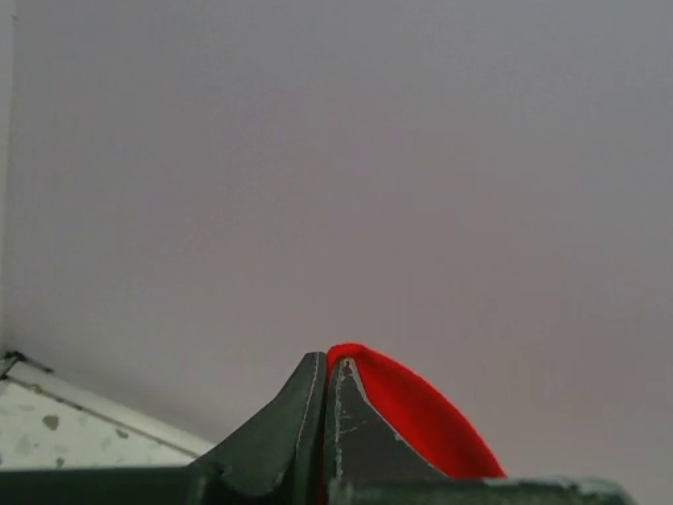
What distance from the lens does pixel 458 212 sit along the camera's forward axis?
383mm

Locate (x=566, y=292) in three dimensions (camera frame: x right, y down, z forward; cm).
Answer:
(18.3, 3.2, 40.1)

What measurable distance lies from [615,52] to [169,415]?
1.890 feet

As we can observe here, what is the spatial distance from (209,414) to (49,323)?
0.663ft

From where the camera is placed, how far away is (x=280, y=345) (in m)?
0.507

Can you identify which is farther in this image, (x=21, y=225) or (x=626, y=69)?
(x=21, y=225)

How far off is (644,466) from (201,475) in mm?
600

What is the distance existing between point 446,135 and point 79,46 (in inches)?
10.44

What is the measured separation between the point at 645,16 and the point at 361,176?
0.653ft

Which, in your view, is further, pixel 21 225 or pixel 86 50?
pixel 21 225

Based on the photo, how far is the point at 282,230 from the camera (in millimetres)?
428

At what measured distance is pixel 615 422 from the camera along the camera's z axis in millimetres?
471

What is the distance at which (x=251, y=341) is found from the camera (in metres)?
0.514

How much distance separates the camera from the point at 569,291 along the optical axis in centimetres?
40.1

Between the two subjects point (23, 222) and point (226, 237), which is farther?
point (23, 222)

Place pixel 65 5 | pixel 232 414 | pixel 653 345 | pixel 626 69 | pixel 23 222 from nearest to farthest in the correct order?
pixel 626 69 → pixel 65 5 → pixel 653 345 → pixel 23 222 → pixel 232 414

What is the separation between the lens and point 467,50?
32.1 centimetres

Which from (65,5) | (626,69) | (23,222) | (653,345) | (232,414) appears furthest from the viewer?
(232,414)

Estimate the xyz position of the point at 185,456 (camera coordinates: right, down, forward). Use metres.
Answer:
(-0.175, 0.238, 0.592)

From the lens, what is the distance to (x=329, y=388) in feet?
0.374

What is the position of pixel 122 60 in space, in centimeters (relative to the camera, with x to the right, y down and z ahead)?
(-15.1, -13.5, 37.5)

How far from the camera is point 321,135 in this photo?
37.2 cm

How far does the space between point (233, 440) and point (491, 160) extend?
31.2cm
